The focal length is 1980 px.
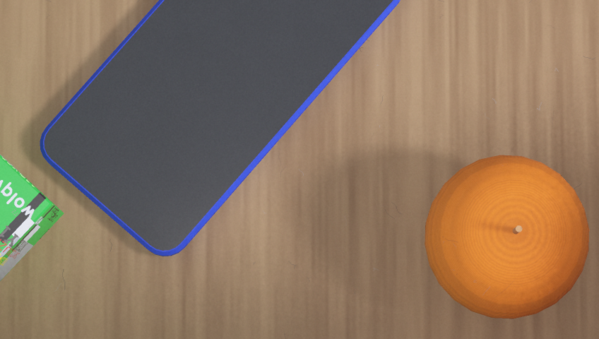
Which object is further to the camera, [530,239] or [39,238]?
[39,238]

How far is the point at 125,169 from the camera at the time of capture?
815 mm

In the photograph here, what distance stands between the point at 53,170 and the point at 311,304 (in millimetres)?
121

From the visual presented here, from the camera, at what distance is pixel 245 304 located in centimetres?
81.8

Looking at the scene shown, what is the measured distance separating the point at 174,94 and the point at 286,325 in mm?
106

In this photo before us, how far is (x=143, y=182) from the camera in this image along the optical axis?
0.81 meters

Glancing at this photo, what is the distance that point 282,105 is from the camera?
2.688ft

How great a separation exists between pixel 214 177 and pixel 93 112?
0.186 ft

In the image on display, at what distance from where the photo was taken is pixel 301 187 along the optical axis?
0.82 metres

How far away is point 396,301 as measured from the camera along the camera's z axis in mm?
819

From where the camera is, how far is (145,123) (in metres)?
0.82

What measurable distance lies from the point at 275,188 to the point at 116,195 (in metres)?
0.07

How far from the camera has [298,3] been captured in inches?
32.44

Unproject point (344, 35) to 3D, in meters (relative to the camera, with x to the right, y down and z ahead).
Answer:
(0.019, -0.056, 0.823)

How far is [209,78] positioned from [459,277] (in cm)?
13.6

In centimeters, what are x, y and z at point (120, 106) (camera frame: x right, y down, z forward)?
(-7.4, -2.6, 81.8)

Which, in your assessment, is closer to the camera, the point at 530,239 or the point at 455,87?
the point at 530,239

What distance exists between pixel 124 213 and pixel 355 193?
9.6 centimetres

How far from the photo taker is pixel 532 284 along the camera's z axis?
766mm

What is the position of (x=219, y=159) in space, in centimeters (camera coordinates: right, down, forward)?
(-3.3, -0.4, 81.6)
